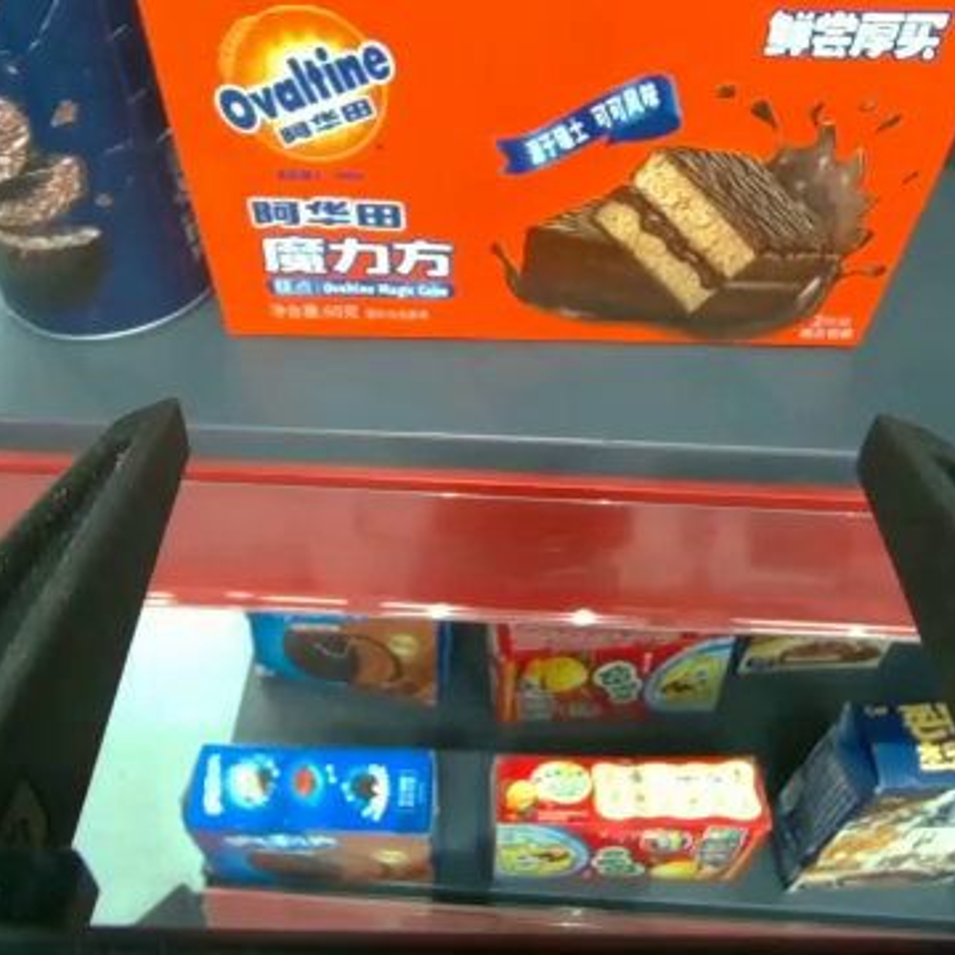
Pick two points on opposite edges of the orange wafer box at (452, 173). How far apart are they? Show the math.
Actual size ≈ 17.7 cm
Edge pixels: (187, 173), (937, 173)
Size in the image = 937 - 187 = 750 px
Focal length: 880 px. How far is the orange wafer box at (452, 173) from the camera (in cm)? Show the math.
Distance from the camera = focal length × actual size / size in the image = 880 × 17.7 / 750 = 20.8 cm
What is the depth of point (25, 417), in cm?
22.7
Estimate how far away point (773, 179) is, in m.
0.203
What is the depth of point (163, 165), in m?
0.223
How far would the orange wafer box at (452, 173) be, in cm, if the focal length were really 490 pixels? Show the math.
Distance from the camera = focal length × actual size / size in the image = 490 × 17.7 / 750 = 11.6 cm
